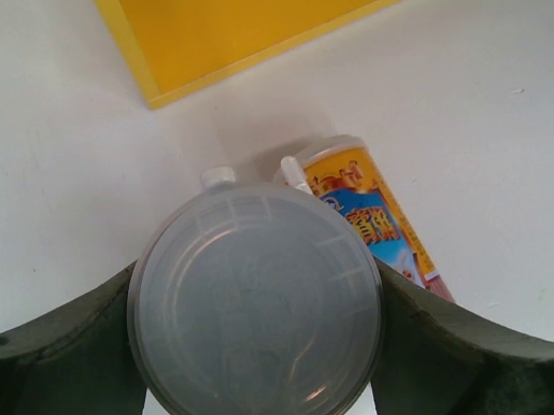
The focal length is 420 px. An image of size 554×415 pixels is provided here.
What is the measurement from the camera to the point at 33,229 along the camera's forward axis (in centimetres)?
29.2

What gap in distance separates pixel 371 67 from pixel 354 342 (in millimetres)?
280

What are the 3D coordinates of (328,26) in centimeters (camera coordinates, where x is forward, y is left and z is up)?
(34.1, -4.2, 14.7)

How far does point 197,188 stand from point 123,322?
0.666ft

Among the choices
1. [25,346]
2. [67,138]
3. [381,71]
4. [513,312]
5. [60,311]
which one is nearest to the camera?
[25,346]

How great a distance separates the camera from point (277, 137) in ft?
1.04

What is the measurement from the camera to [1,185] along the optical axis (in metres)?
0.30

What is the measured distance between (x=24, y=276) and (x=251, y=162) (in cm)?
17.7

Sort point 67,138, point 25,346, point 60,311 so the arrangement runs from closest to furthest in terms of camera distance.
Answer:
point 25,346 → point 60,311 → point 67,138

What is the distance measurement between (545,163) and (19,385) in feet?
1.15

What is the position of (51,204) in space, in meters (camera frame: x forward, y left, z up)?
(0.298, 0.164, 0.002)

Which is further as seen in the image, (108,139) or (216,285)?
(108,139)

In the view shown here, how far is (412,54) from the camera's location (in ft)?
1.12

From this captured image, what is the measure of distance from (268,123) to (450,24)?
0.578 ft

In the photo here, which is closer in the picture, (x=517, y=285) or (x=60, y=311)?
(x=60, y=311)

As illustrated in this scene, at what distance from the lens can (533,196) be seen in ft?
1.00

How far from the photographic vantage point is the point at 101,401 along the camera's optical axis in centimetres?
9.2

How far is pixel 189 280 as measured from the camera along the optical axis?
0.336 ft

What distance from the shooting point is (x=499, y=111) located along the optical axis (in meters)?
0.33

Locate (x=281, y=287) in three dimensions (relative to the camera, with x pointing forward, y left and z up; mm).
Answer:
(104, -1, -20)

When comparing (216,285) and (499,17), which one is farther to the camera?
(499,17)

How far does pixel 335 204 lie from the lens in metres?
0.23
